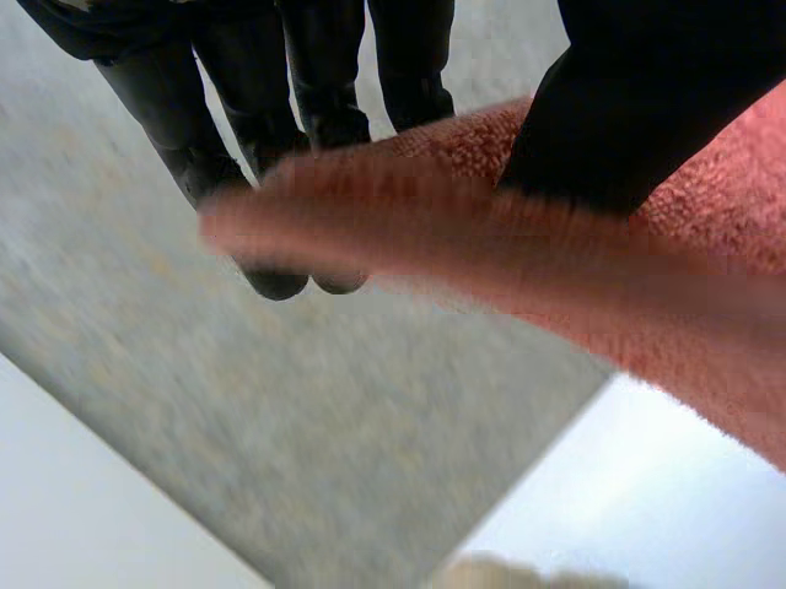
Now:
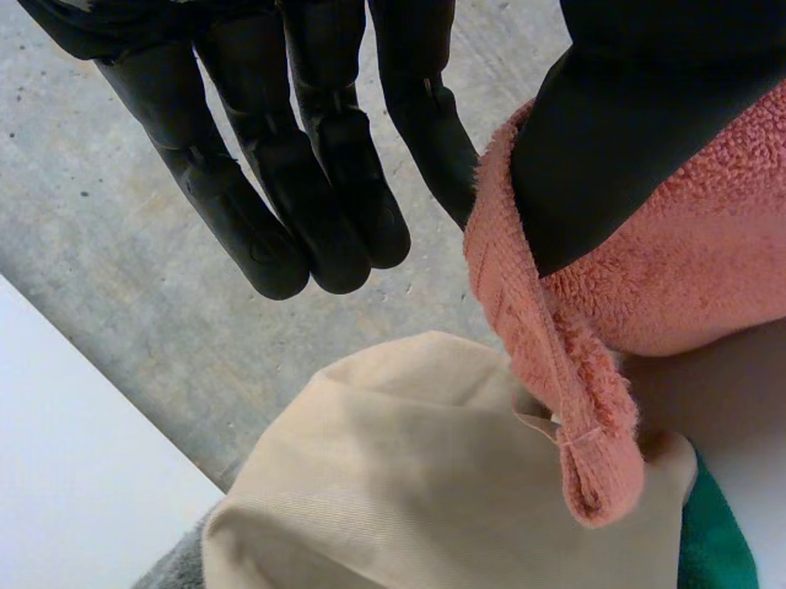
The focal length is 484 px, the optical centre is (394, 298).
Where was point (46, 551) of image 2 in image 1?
out of view
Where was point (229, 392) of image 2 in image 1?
[298, 525]
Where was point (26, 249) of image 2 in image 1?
[131, 427]
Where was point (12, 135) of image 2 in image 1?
[119, 339]
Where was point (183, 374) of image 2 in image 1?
[261, 515]
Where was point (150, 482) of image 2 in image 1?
out of view
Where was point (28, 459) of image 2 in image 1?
out of view
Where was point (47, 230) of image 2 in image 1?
[148, 410]
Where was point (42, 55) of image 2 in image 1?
[142, 277]
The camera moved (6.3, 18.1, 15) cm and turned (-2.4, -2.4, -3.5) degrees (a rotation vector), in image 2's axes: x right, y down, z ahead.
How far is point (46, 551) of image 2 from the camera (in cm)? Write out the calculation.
In image 1: out of view, so can't triangulate
Depth: about 51.0 cm
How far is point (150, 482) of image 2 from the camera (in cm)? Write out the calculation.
In image 1: out of view, so can't triangulate
Depth: about 52.2 cm
